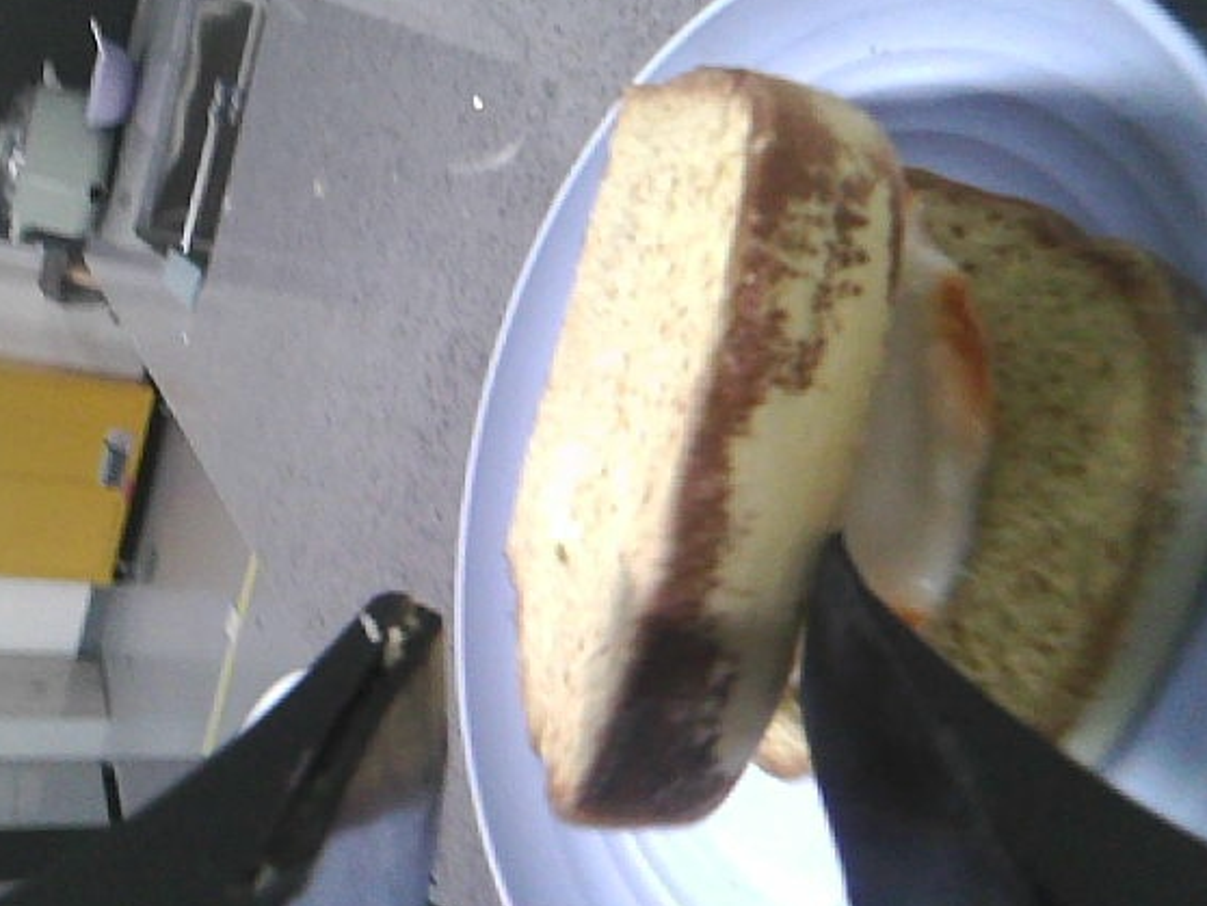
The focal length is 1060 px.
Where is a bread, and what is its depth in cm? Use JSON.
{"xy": [699, 422], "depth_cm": 10.8}
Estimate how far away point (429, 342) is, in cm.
42.1
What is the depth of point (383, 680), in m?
0.096
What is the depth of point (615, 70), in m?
0.332
